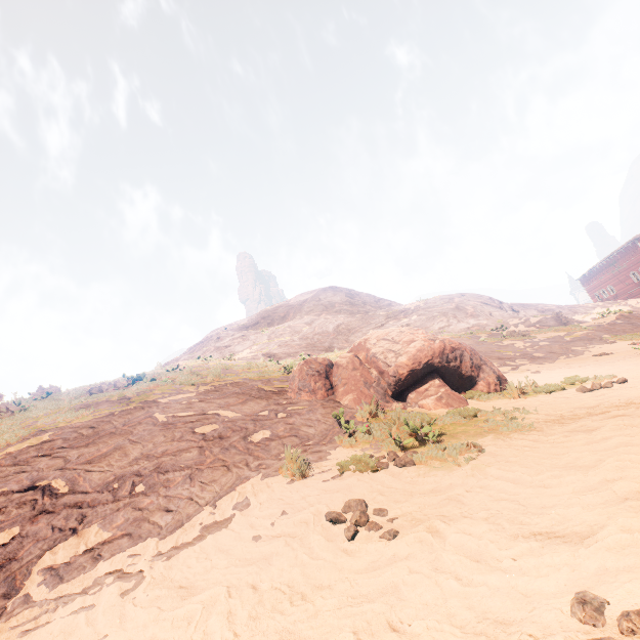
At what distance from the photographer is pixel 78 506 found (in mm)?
4515

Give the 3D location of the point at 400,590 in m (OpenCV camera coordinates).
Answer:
(0.56, 1.89, 2.28)

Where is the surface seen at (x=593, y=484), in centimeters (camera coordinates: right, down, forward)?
(243, 147, 292)

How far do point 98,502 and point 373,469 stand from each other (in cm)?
388

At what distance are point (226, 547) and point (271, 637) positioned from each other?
1542mm

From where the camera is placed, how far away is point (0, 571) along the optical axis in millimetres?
3653

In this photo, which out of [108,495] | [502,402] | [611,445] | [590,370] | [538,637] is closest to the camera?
[538,637]

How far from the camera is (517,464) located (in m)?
3.87

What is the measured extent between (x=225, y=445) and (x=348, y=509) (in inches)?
122

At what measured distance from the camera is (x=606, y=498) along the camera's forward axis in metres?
2.59

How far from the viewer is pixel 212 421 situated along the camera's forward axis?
22.5 feet

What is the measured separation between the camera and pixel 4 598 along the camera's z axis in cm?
331

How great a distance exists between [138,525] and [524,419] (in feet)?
19.8

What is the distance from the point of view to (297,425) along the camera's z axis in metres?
6.82

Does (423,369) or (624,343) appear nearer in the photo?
(423,369)

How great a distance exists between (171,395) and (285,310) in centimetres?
3640

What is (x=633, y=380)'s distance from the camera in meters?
6.48

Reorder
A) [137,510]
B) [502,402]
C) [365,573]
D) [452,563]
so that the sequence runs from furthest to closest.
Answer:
[502,402], [137,510], [365,573], [452,563]

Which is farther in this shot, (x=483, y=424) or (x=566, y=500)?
(x=483, y=424)

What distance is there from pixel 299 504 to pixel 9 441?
247 inches

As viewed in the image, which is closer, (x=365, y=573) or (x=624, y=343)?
(x=365, y=573)

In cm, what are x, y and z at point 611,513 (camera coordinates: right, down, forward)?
(208, 139, 234)

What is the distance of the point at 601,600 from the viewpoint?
5.29 feet
